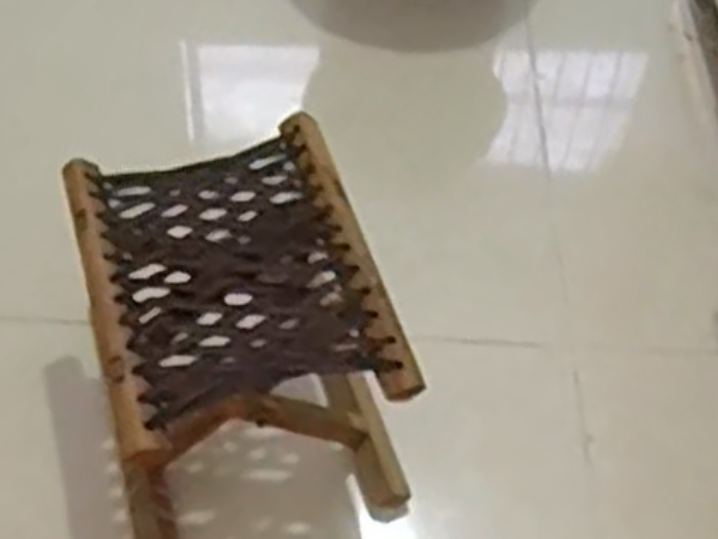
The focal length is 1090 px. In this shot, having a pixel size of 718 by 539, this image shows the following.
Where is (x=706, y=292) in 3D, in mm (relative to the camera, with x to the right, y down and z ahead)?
(363, 25, 1198)

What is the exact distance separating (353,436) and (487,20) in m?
0.725

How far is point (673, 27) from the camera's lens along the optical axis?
1488mm

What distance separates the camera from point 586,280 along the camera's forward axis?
119.1 centimetres

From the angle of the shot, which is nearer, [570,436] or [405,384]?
[405,384]

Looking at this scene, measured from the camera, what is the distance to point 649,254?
122.5 cm

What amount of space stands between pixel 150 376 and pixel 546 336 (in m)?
0.489

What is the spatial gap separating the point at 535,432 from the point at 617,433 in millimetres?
80

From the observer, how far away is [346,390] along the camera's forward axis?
3.322ft

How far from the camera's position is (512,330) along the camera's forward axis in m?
1.164

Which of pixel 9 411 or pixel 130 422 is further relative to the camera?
pixel 9 411

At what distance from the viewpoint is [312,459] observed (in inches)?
39.72

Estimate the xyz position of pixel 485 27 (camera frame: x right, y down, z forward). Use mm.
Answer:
(169, -327, 1500)

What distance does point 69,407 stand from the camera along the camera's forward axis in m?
1.018

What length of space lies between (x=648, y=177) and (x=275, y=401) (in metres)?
0.597

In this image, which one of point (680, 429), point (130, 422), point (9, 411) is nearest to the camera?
point (130, 422)

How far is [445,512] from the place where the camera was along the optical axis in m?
0.986

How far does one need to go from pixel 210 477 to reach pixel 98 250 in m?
0.233

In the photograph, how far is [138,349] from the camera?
2.735 ft

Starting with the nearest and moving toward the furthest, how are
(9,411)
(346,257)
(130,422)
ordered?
(130,422) → (346,257) → (9,411)

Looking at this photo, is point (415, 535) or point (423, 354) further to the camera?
point (423, 354)

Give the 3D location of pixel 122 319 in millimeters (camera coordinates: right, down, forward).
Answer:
(-187, 40, 846)

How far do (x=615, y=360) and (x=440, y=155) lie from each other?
0.512 m
